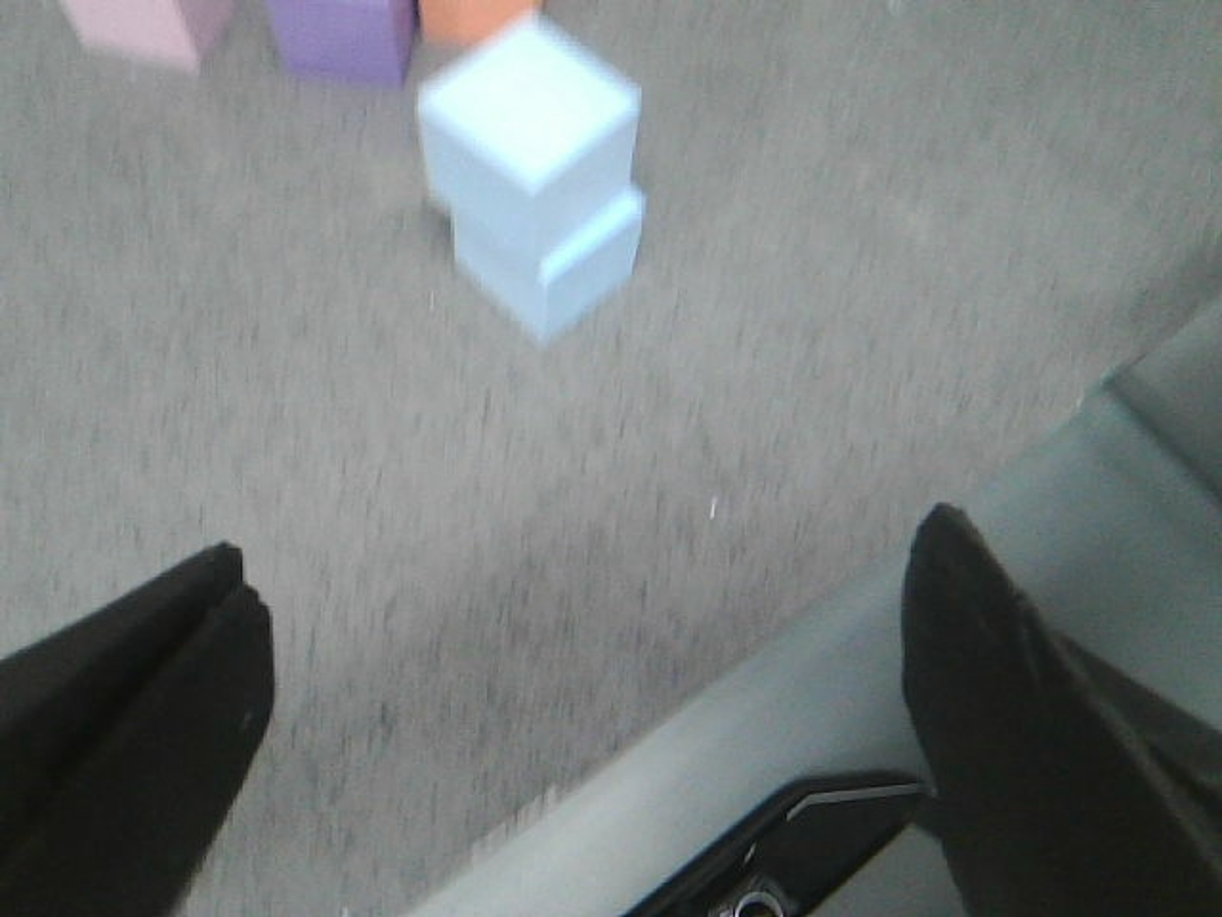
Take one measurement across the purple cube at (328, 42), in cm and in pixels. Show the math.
True size: about 6.5 cm
Endpoints: (277, 42), (411, 42)
Size in the image = 411 - 277 = 134 px
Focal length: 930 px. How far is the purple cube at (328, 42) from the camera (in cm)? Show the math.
Distance = focal length * true size / size in the image = 930 * 6.5 / 134 = 45.1 cm
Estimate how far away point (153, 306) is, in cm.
42.4
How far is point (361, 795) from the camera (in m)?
0.350
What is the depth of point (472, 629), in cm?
37.8
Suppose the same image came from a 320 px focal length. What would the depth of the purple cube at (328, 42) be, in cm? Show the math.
Distance = focal length * true size / size in the image = 320 * 6.5 / 134 = 15.5 cm
